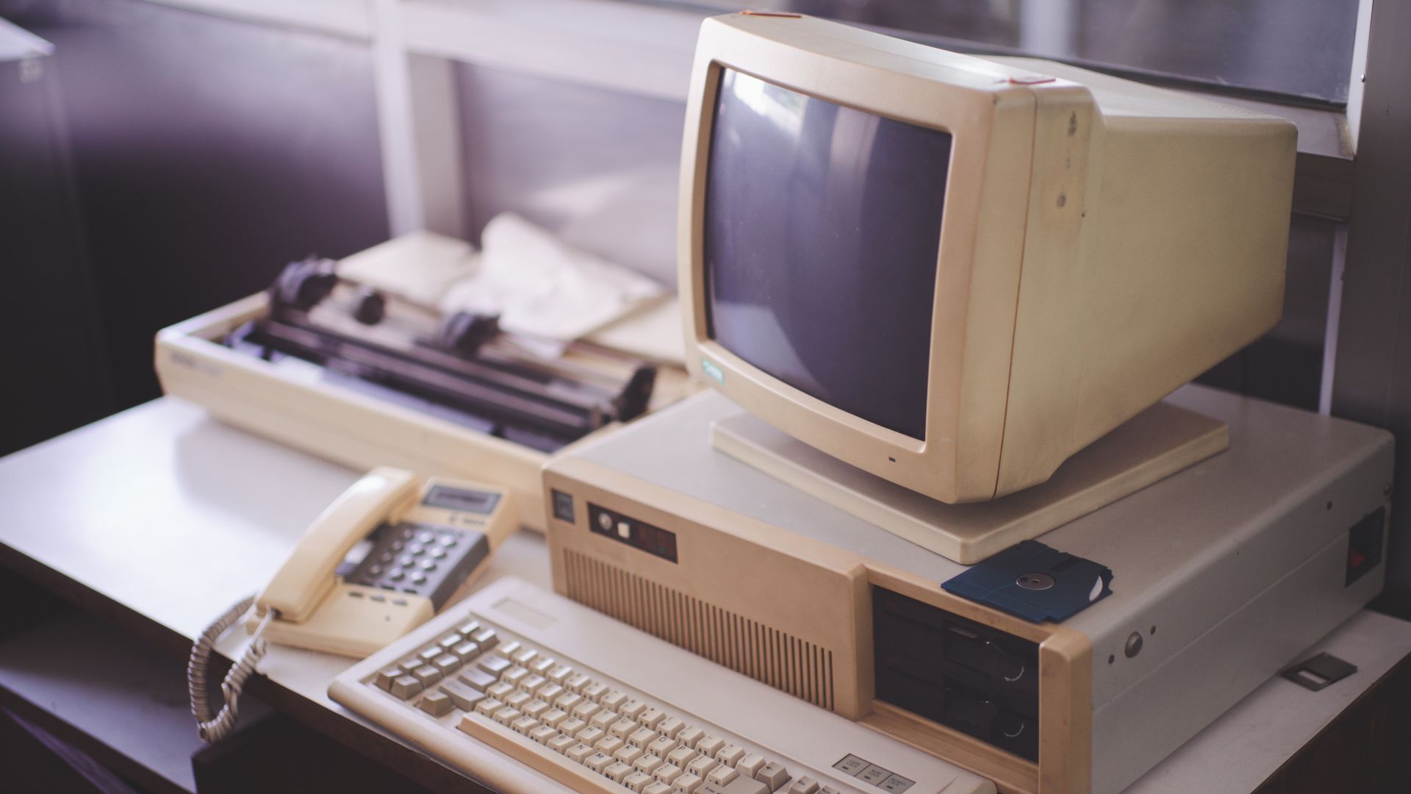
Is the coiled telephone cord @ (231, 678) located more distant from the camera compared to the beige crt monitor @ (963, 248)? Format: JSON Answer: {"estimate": true}
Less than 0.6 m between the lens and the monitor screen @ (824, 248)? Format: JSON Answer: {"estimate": false}
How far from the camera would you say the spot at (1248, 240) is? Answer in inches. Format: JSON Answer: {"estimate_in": 52}
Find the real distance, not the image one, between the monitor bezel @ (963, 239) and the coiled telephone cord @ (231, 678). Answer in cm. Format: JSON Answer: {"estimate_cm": 62}
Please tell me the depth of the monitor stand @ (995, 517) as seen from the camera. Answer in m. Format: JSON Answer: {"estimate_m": 1.28}
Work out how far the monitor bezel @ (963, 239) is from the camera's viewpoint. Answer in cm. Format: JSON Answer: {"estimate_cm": 116}
